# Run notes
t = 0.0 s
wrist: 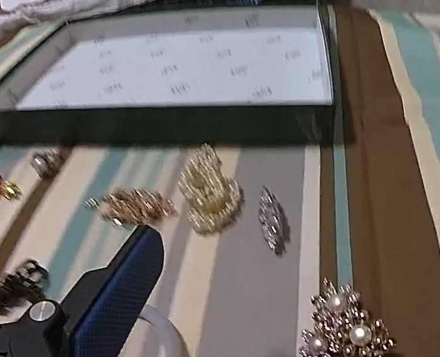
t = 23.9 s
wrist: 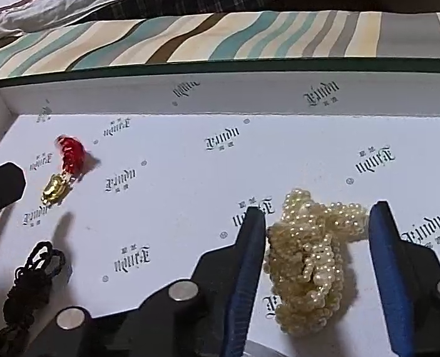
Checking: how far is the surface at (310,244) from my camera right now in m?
0.136

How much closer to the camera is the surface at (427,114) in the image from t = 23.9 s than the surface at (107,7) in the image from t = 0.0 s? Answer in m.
0.564

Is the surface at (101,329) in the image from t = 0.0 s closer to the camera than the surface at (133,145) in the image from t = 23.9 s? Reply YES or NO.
YES

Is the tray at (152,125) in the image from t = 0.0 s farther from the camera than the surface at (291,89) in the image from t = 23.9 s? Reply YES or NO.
YES

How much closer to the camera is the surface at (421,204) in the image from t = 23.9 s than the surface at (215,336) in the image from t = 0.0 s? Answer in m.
0.035

